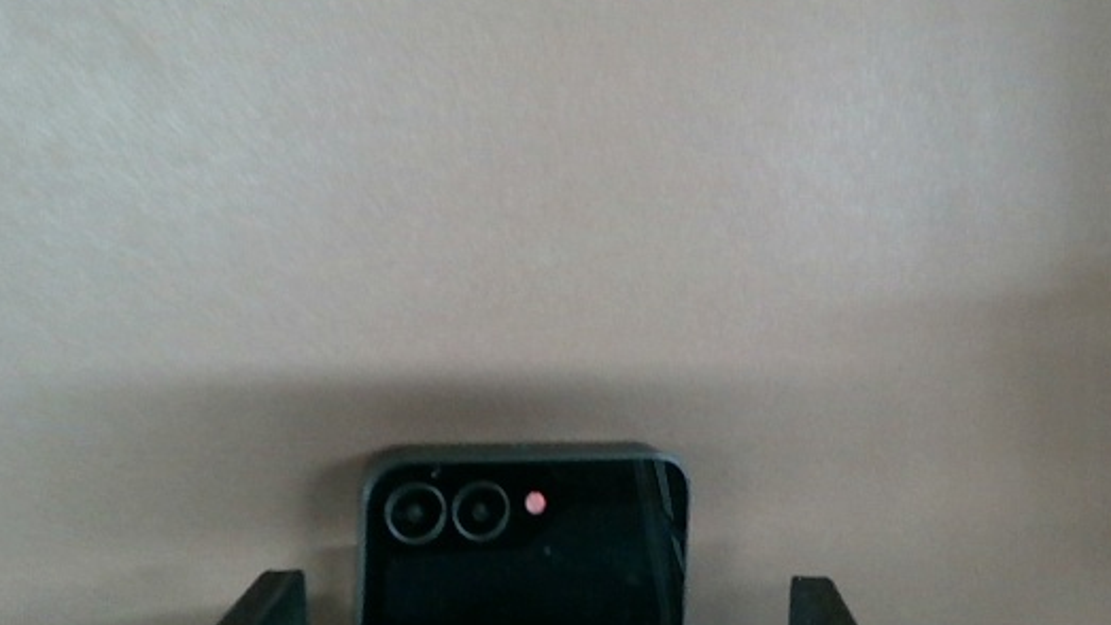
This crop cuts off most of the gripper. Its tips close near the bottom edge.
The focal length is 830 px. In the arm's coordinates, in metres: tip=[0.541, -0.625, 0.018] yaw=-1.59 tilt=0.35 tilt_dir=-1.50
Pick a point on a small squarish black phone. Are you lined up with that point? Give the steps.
Small squarish black phone: pixel (519, 613)
Where the gripper would land: (549, 595)
Offset right in the picture ≈ -0.006 m
Offset up in the picture ≈ -0.002 m
Picture right, in the arm's axes = (cos(yaw), sin(yaw)) = (cos(-1.59), sin(-1.59)) = (-0.019, -1.000)
Picture up, in the arm's axes = (-sin(yaw), cos(yaw)) = (1.000, -0.019)
Move = offset right · picture right + offset up · picture up = -0.006 · (-0.019, -1.000) + (-0.002) · (1.000, -0.019) = (-0.002, 0.006) m
Target = tip + move = (0.541, -0.625) + (-0.002, 0.006) = (0.539, -0.619) m
Length of the move = √((-0.002)² + 0.006²) = 0.006 m
Lined up (within 0.02 m)? 0.006 < 0.02, so yes
